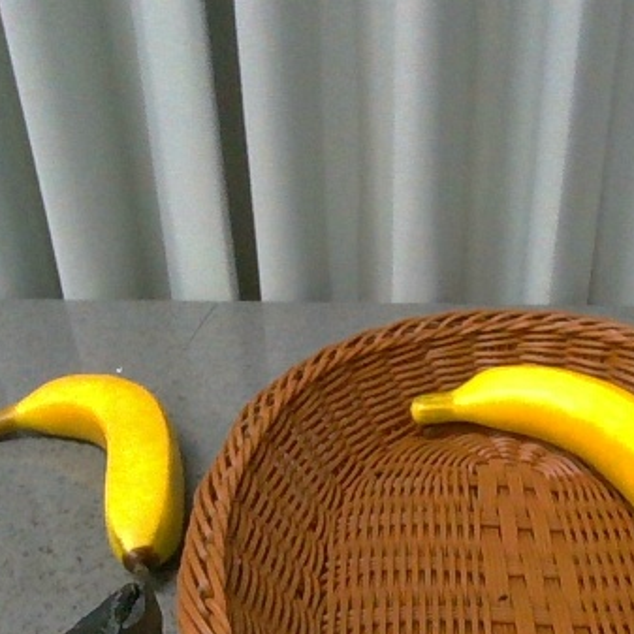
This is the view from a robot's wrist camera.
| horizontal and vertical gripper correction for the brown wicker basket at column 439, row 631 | Right 15mm and down 147mm |
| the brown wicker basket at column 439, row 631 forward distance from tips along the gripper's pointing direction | 139mm |
